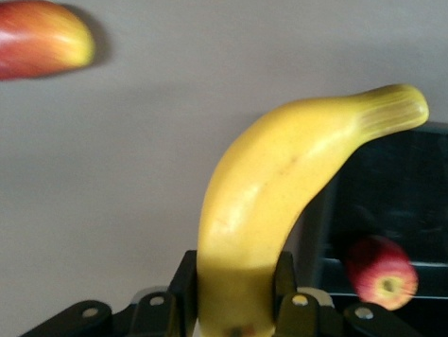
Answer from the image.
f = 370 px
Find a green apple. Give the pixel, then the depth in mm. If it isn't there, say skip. skip
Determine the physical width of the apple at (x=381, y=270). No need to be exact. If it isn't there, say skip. 65mm
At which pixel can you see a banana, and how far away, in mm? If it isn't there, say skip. (x=276, y=209), 130mm
